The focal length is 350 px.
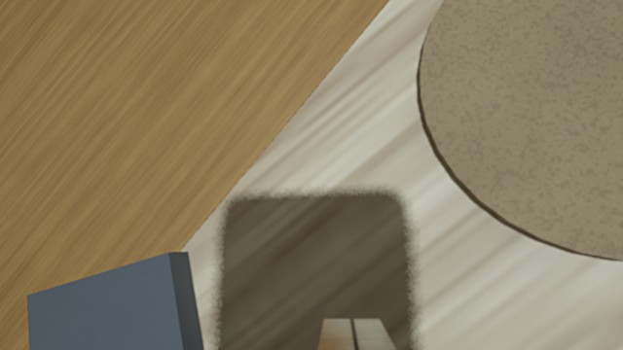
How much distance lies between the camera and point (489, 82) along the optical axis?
0.310 feet

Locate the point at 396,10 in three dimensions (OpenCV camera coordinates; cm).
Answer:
(2.7, -5.2, 11.0)

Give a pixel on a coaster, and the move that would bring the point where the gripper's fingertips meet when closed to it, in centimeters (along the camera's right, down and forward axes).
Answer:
(532, 114), offset (4.9, -5.5, 1.0)

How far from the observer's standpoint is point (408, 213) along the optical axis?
9.7 centimetres

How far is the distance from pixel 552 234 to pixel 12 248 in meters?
0.175

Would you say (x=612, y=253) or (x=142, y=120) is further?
(x=142, y=120)

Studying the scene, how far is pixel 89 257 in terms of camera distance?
0.119 m

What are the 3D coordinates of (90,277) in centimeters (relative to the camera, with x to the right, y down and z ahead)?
(-6.8, 3.1, 10.6)

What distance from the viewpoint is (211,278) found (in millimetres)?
107

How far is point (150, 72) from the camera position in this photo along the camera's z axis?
12.8cm

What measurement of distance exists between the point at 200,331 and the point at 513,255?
0.297 ft

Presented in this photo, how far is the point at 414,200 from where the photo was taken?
0.097 m

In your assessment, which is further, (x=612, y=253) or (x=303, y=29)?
(x=303, y=29)

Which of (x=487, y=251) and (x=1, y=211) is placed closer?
(x=487, y=251)

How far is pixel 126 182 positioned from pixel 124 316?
45mm

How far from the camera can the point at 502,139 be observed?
0.298ft

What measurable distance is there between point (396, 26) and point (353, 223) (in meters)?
0.063

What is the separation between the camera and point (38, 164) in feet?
0.435
